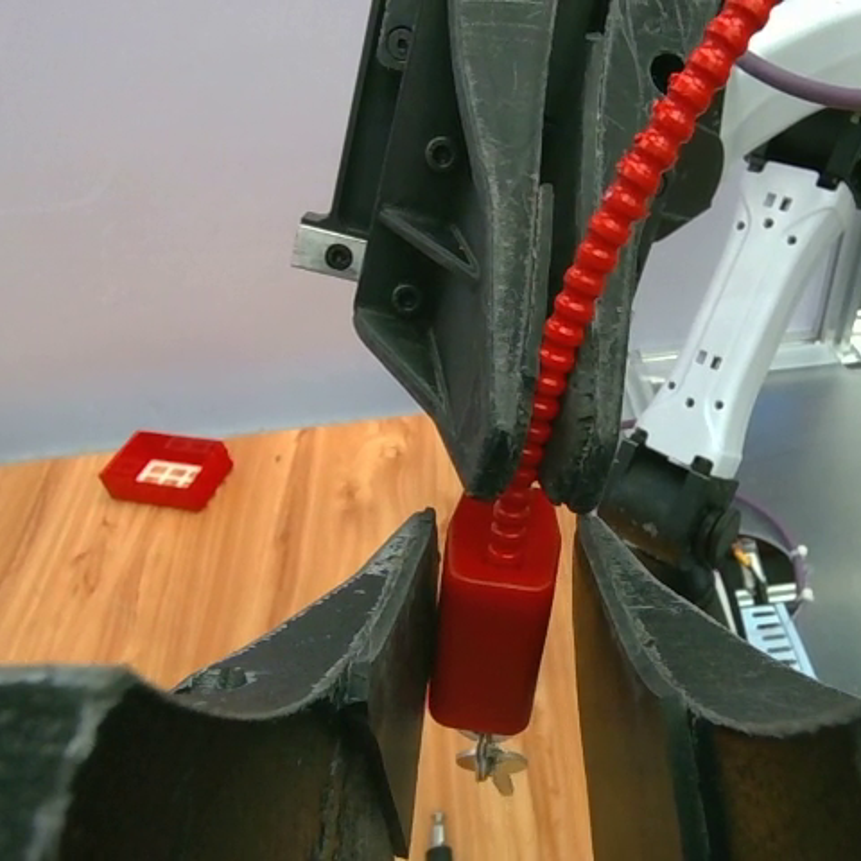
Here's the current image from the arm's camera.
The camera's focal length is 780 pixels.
the red box at pixel <167, 470> span ... 11.3 cm
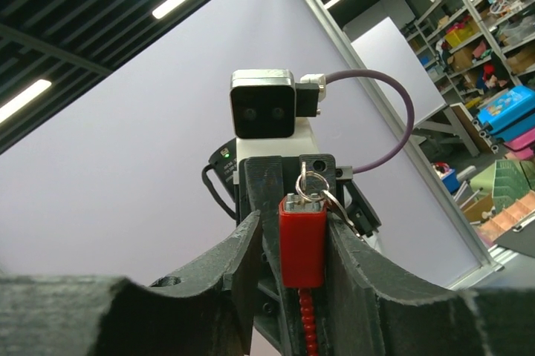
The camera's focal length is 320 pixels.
the red padlock span ... 3.3 cm
